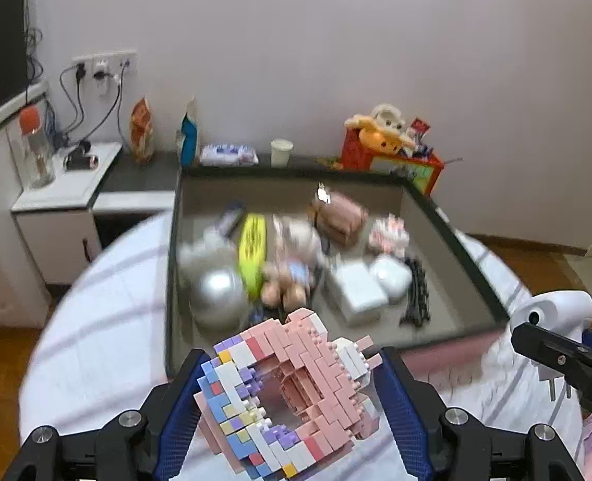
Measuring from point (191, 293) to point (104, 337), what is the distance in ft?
0.277

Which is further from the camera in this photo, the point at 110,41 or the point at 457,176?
the point at 457,176

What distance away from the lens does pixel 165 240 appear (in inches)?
12.40

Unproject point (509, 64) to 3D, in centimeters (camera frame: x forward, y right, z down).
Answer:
(104.0, 94.7, -81.3)

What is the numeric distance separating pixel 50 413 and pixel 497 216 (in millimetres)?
2041

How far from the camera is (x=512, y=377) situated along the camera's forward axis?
0.251m

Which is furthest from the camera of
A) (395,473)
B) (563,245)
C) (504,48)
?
(563,245)

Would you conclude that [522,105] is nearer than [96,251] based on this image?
No

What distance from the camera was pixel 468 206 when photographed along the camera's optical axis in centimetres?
155.8

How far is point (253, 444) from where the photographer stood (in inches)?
2.98

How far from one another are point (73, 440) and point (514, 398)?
1.119 ft

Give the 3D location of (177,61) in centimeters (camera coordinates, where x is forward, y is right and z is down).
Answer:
(91.4, -39.1, -61.3)

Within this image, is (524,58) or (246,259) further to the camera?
(524,58)

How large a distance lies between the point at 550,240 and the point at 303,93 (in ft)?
7.033

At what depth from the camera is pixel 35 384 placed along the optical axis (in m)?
0.170

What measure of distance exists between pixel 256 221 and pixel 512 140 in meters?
1.576

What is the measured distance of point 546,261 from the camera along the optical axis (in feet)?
6.101

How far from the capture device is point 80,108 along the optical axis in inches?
35.70

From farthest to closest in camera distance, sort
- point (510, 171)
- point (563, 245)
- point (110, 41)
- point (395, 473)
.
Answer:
point (563, 245) → point (510, 171) → point (110, 41) → point (395, 473)

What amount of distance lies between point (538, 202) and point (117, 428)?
224.6 centimetres

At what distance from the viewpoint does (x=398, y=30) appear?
94.9 cm

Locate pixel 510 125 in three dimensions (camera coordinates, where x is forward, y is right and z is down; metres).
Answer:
(1.247, 1.041, -0.586)

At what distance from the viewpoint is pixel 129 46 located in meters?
0.831
